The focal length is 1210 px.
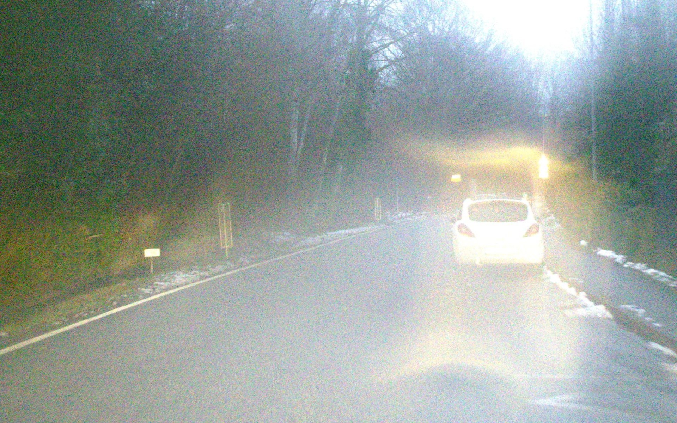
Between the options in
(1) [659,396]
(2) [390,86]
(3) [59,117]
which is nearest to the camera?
(1) [659,396]

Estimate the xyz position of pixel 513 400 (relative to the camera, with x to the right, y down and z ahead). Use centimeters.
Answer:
(131, 142, 892)

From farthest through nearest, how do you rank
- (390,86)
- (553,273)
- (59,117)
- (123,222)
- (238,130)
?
1. (390,86)
2. (238,130)
3. (123,222)
4. (553,273)
5. (59,117)

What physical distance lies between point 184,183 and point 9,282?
12.4 meters

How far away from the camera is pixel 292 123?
45599mm

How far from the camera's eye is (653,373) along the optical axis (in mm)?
10518

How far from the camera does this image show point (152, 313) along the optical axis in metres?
15.3

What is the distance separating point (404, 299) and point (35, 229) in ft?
22.0

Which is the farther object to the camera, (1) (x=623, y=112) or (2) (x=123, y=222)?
(1) (x=623, y=112)

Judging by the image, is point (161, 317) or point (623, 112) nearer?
point (161, 317)

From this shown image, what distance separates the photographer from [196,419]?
27.0 feet

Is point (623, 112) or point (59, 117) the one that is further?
point (623, 112)

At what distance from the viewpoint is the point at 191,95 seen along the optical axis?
29030 mm

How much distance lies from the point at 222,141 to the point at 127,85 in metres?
13.6

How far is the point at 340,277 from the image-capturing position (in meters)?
21.1

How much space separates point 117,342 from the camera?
12.4 meters

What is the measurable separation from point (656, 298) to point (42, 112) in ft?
31.0

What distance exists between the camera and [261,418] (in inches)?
330

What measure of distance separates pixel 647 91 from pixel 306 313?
803 inches

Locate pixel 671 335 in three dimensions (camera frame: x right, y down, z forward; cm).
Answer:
(340, 129, 1226)

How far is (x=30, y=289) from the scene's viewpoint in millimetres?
20656

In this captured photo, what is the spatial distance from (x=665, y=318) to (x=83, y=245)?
15.3 meters

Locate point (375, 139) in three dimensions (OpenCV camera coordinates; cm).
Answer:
(201, -344, 6181)
